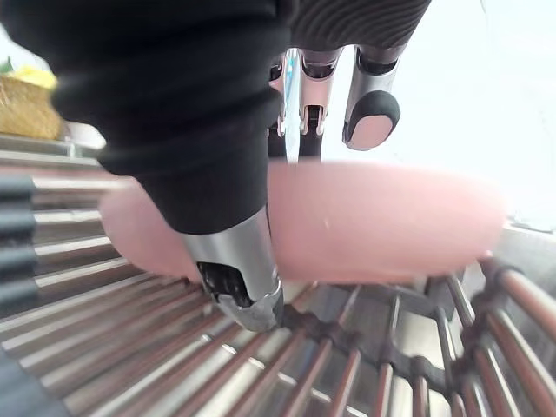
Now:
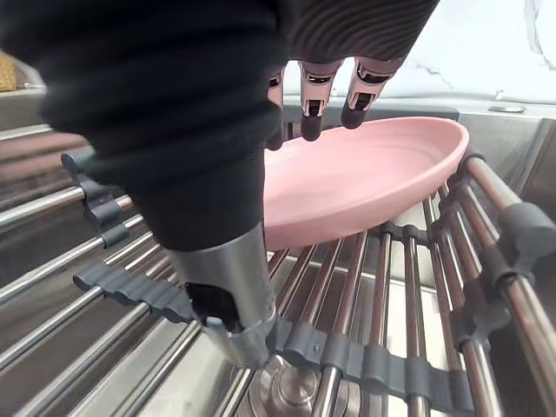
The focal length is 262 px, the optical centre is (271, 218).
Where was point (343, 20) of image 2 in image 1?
on the gripper
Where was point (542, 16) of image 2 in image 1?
out of view
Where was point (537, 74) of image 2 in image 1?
out of view
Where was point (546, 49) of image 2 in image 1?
out of view
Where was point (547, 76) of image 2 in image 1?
out of view
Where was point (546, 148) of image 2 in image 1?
out of view
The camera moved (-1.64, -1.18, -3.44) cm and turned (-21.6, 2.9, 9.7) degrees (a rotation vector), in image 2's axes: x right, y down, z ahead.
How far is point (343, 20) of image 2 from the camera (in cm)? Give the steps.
Same point in image 1: it moves with the camera, so can't triangulate
Depth by eye ≈ 6.0 cm
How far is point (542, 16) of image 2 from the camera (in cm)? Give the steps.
Same point in image 1: out of view, so can't triangulate
Depth by eye ≈ 29.6 cm
